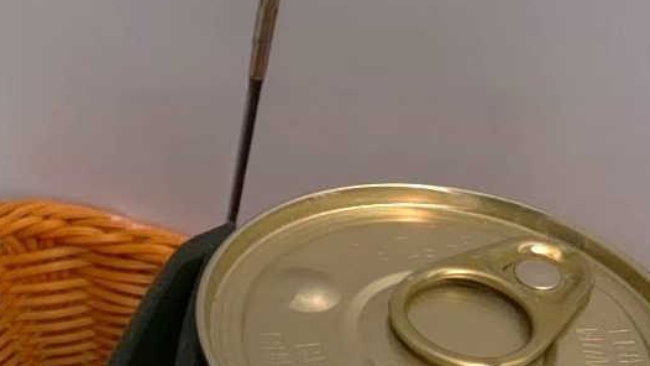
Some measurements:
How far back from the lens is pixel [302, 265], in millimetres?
I'd say 104 mm.
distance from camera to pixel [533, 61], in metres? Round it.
Roughly 0.20 m from the viewpoint.
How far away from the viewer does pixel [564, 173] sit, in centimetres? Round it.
Estimated at 22 cm.
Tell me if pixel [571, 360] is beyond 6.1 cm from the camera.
yes
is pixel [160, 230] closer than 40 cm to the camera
yes
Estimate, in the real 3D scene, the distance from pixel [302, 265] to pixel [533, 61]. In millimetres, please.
About 120 mm apart.
